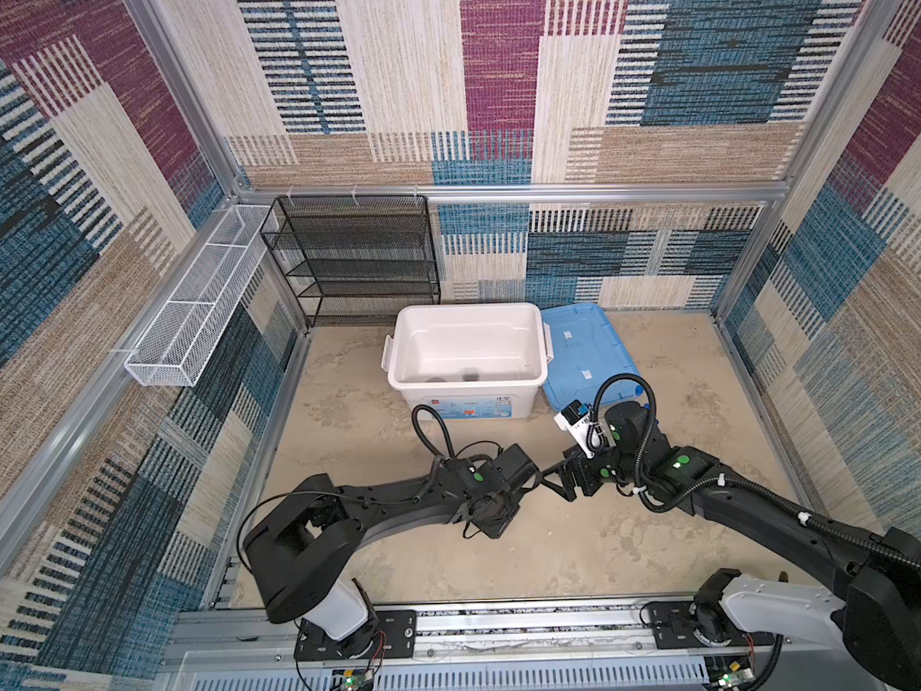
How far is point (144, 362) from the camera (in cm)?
66.3
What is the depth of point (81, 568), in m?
0.588
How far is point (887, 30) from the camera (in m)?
0.747
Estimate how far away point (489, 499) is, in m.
0.618
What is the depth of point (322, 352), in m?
1.173
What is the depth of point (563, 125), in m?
0.882
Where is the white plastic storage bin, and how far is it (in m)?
(454, 360), 1.120 m
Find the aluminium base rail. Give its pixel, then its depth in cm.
(669, 646), 72.6 cm
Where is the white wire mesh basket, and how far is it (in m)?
(178, 345), 0.717 m
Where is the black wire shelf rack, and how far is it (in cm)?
(344, 259), 112.2 cm
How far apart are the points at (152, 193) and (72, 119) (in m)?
0.150
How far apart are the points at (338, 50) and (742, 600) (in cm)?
108.7
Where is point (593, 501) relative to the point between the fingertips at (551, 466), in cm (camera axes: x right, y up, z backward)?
5.7, -3.5, 9.1
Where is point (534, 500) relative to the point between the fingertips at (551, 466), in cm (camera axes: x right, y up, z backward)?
-2.2, -9.8, -11.3
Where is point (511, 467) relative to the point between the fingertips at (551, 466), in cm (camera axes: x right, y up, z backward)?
-7.9, 3.1, 13.4
